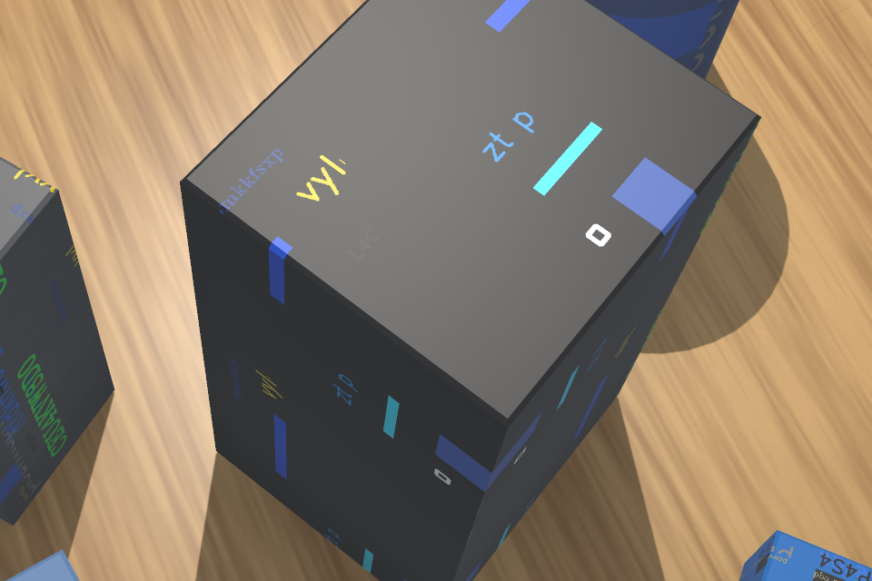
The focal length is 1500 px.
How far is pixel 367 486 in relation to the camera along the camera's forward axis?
0.29 meters

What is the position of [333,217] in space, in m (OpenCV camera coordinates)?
(-0.016, -0.011, 0.235)

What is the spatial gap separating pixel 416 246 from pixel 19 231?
0.248ft

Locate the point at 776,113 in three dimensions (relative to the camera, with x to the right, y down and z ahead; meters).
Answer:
(0.092, -0.048, 0.403)

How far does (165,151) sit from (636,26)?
12.4 centimetres

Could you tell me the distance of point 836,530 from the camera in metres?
0.35

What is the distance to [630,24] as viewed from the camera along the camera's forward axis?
34.0 cm

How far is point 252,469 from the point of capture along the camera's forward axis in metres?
0.34

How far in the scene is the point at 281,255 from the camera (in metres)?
0.23

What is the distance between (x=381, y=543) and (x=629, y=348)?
66mm

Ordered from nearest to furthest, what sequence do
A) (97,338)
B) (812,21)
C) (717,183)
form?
(717,183) < (97,338) < (812,21)

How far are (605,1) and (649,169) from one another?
0.329ft

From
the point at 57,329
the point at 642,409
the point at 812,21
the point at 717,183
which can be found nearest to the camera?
the point at 717,183

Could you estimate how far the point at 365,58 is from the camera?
249mm

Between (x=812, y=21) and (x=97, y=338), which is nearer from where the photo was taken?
(x=97, y=338)

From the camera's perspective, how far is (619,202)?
241 millimetres

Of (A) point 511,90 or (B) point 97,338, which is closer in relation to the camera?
(A) point 511,90

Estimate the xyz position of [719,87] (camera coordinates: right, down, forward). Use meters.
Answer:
(0.077, -0.055, 0.406)

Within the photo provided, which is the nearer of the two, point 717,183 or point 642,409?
point 717,183

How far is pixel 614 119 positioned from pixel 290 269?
6.0 cm

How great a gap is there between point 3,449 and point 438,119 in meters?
0.12

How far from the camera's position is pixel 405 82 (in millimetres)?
247

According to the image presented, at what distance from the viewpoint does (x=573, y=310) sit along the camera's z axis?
23.1 cm
